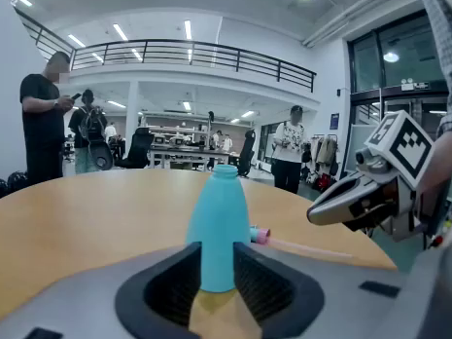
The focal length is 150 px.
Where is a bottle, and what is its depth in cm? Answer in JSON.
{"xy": [219, 221], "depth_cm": 14.4}
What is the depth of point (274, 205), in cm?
43.7
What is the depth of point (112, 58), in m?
3.203
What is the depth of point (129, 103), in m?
3.350
